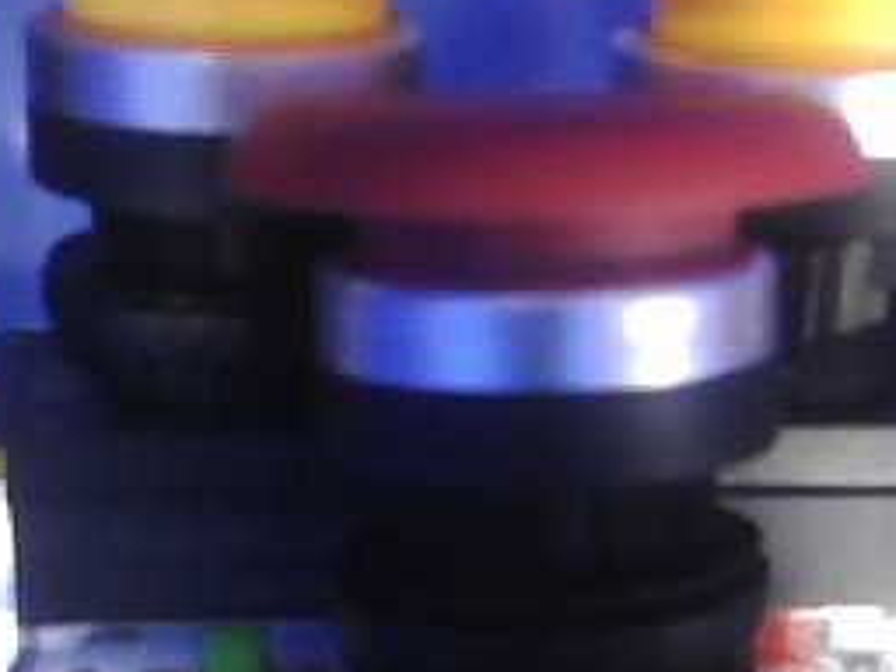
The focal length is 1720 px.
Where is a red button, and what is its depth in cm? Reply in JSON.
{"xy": [467, 187], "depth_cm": 9.2}
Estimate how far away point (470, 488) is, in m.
0.098
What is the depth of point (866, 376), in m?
0.118
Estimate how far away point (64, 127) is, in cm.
10.6
